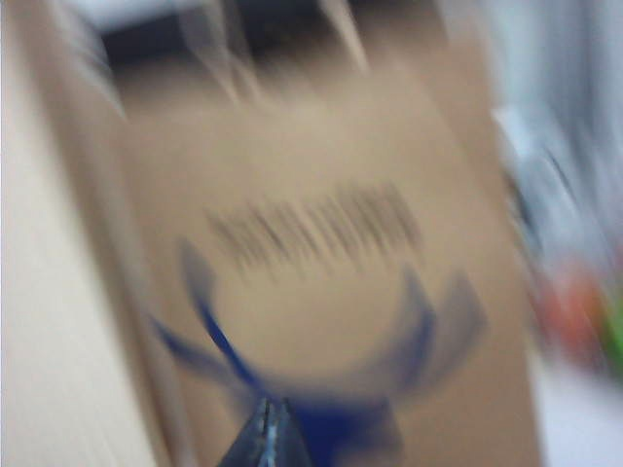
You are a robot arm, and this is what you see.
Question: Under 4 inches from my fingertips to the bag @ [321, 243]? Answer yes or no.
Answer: no

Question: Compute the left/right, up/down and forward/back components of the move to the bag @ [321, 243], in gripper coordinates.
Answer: 0.3 inches right, 1.9 inches down, 5.4 inches forward

